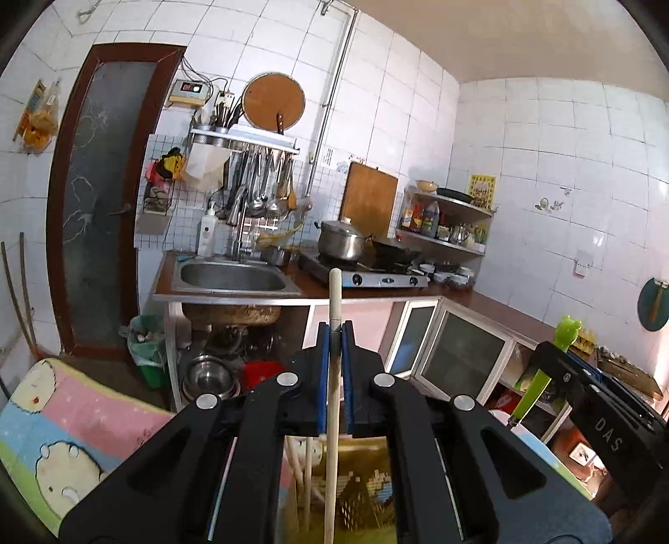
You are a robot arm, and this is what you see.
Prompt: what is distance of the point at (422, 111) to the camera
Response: 1.79 m

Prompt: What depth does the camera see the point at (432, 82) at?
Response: 1.75 m

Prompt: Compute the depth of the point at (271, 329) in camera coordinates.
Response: 1.35 m

